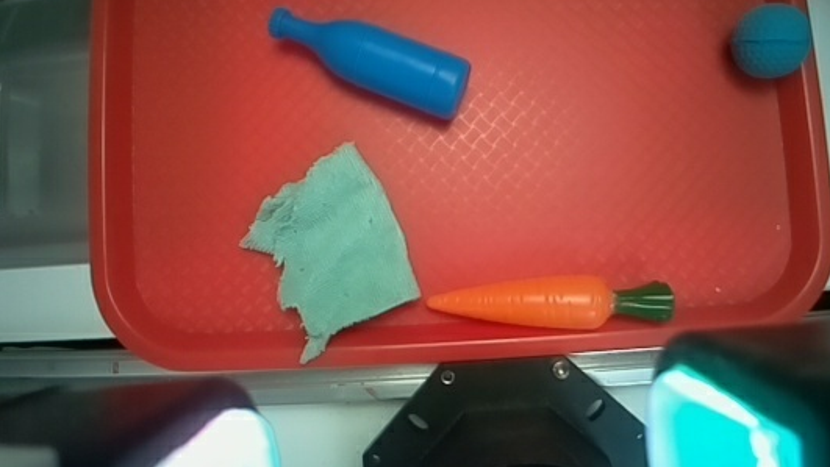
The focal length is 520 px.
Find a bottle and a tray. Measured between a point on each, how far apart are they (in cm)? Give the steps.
Bottle: pixel (375, 63), depth ≈ 27.7 cm
Tray: pixel (619, 156), depth ≈ 29.8 cm
Offset in the image plane ≈ 14.6 cm
Depth offset = 29.8 − 27.7 = 2.1 cm
Total distance = √(offset in the image plane² + depth offset²) = √(14.6² + 2.1²) = 14.8 cm
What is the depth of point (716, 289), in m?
0.29
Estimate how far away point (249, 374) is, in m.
0.29
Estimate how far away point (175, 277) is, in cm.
29.2
